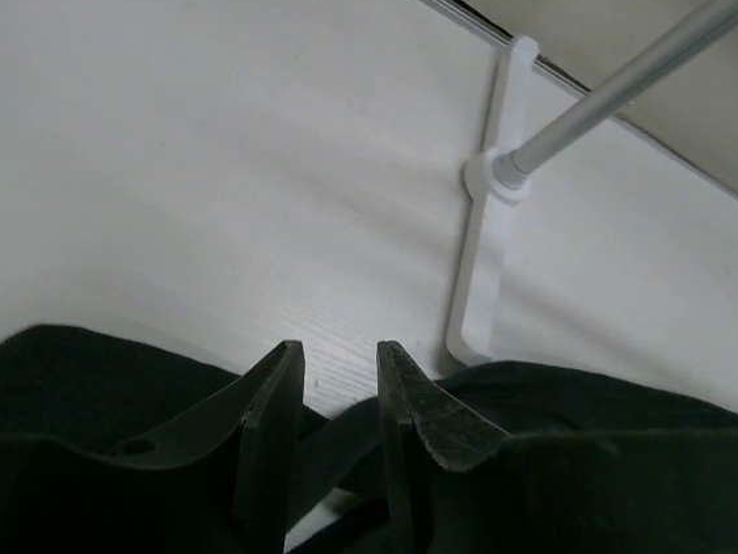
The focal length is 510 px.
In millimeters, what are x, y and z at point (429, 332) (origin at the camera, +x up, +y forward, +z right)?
(-44, 405, 47)

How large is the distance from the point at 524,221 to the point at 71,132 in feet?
1.259

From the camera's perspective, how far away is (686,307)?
1.787ft

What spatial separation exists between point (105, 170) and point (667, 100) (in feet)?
1.998

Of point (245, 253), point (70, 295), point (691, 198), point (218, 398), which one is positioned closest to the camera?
point (218, 398)

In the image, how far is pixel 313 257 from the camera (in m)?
0.389

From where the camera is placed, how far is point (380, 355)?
13.3cm

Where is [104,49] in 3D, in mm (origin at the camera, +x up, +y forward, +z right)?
(171, 382, -199)

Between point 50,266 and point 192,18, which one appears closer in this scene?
point 50,266

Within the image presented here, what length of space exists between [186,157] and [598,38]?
0.471 metres

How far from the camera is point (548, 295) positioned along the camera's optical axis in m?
0.471

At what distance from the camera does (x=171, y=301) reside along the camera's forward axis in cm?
33.5

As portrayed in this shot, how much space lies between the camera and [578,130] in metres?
0.395

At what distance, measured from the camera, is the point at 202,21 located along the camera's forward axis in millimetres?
427

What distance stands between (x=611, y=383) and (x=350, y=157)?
295 millimetres

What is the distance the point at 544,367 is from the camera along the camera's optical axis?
0.407 metres

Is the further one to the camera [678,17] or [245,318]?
[678,17]

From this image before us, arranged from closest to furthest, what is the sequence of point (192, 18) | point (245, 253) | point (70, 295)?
point (70, 295), point (245, 253), point (192, 18)

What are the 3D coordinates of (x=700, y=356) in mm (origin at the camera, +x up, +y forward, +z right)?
(-82, 526, 340)

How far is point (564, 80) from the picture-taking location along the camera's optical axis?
0.610 metres

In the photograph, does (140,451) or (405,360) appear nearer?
(140,451)

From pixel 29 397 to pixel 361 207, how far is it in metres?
0.264

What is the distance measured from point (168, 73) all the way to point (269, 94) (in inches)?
3.12
